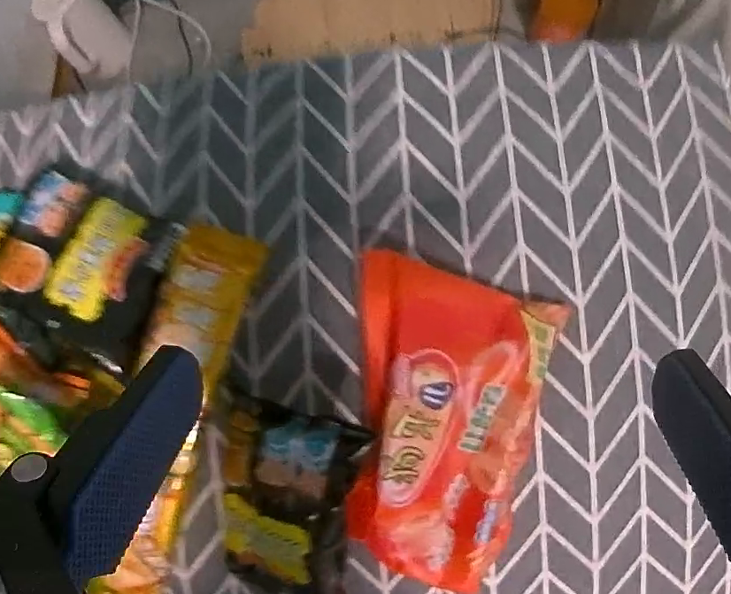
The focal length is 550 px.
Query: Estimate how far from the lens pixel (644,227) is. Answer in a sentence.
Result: In this image, the depth of pixel (644,227) is roughly 28.1 centimetres.
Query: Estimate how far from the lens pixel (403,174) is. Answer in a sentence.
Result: In this image, the depth of pixel (403,174) is roughly 29.8 centimetres.
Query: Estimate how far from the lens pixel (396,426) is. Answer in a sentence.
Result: In this image, the depth of pixel (396,426) is roughly 25.6 centimetres.
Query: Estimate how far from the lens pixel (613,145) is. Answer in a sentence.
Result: In this image, the depth of pixel (613,145) is roughly 28.5 centimetres.
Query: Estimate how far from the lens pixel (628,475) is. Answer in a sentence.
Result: In this image, the depth of pixel (628,475) is roughly 27.6 centimetres.
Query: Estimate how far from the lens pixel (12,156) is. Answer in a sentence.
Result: In this image, the depth of pixel (12,156) is roughly 32.8 centimetres.
